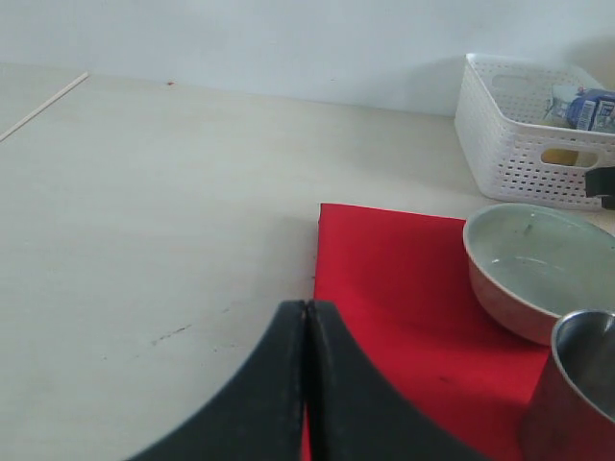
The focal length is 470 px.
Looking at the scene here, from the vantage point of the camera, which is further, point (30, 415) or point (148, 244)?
point (148, 244)

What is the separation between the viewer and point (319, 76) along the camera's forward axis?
2.123 feet

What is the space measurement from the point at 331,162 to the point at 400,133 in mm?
126

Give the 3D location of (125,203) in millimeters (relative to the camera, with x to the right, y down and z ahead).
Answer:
(-166, -6, 437)

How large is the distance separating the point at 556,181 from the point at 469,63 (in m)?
0.20

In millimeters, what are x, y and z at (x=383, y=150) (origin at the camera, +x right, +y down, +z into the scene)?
(93, -70, 565)

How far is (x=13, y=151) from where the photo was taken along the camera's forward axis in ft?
1.63

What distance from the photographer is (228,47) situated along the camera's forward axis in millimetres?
638

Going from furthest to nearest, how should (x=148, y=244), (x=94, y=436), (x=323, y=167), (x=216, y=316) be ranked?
(x=323, y=167) > (x=148, y=244) > (x=216, y=316) > (x=94, y=436)

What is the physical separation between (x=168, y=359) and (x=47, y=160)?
0.958 feet

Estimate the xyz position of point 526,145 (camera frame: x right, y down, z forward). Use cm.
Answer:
(20.8, -6.0, 44.9)

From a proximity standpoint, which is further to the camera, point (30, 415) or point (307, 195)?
point (307, 195)

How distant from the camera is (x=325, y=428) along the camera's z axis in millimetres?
68

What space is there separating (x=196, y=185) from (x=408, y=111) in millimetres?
337

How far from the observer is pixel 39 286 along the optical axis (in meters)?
0.34

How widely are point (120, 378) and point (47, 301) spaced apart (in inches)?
3.59

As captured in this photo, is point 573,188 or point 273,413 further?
point 573,188

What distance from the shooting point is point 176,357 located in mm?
304

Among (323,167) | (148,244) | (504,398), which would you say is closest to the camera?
(504,398)

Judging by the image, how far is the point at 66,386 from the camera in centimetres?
28.2

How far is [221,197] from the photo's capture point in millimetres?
456

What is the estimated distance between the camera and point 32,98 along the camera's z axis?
0.60 metres

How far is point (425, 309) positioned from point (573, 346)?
10.3 centimetres
